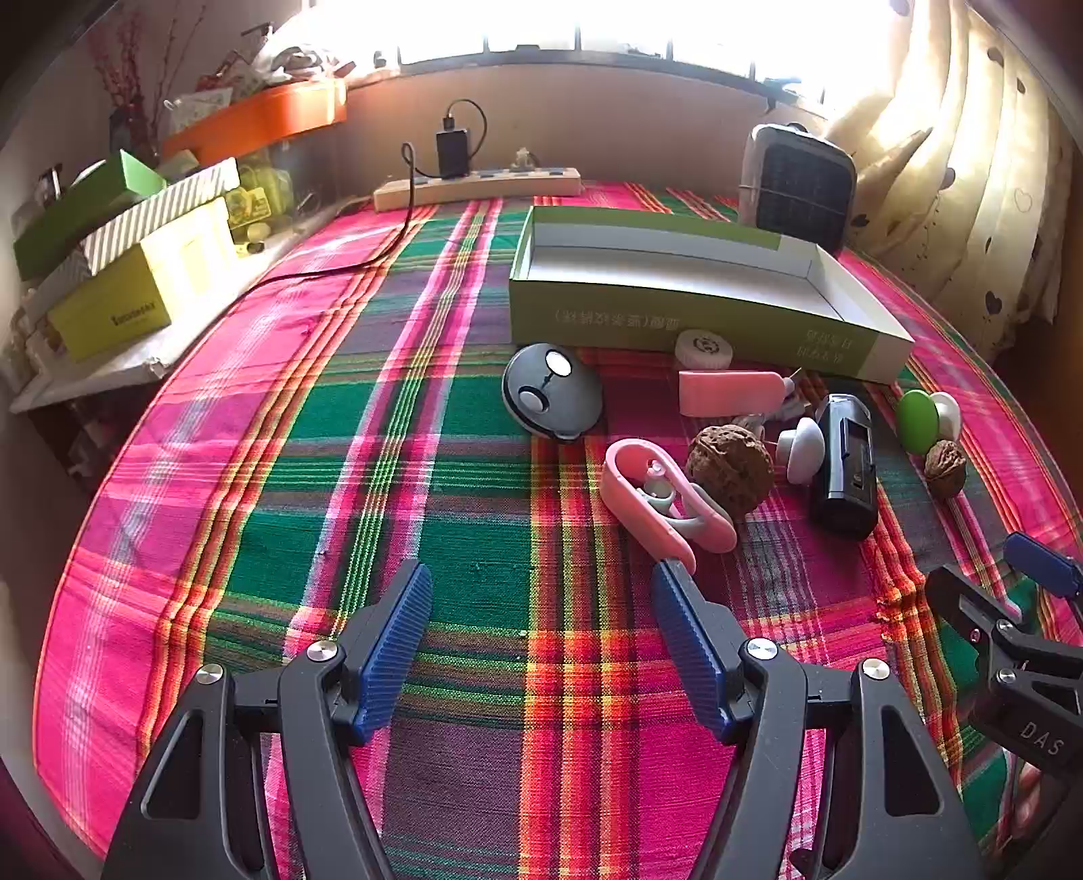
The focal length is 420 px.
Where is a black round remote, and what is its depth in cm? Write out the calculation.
Position in the image: (552, 393)
Endpoints: (508, 363), (595, 424)
Size in pixels = √((595 - 508)² + (424 - 363)²) = 106 px
Physical size ≈ 4.1 cm
Depth = focal length · physical size / size in pixels = 420 · 4.1 / 106 = 16.2 cm
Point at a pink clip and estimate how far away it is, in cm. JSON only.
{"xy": [667, 498], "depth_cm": 12.5}
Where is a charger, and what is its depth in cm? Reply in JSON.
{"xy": [453, 151], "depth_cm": 39.3}
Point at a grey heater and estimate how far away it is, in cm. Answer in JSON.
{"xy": [799, 183], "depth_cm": 26.5}
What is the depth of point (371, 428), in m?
0.17
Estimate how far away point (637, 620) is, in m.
0.11
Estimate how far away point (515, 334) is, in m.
0.20
